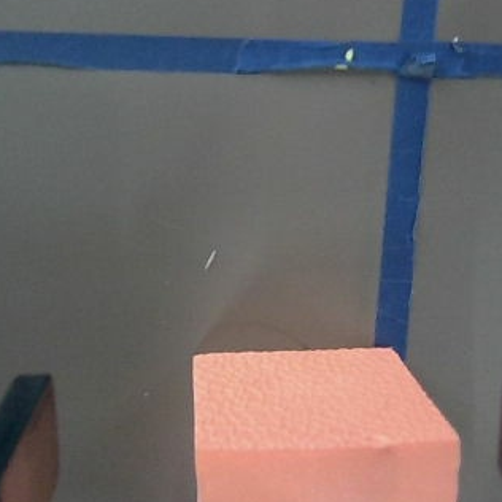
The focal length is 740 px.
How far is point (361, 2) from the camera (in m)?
0.20
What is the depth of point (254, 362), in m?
0.21
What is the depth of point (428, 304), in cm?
22.0
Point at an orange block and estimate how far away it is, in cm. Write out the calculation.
Location: (328, 456)
Opposite edges: (197, 473), (458, 473)
Apparent span = 458 - 197 = 261 px
Real span ≈ 5.8 cm
Depth = focal length * real span / apparent span = 740 * 5.8 / 261 = 16.4 cm
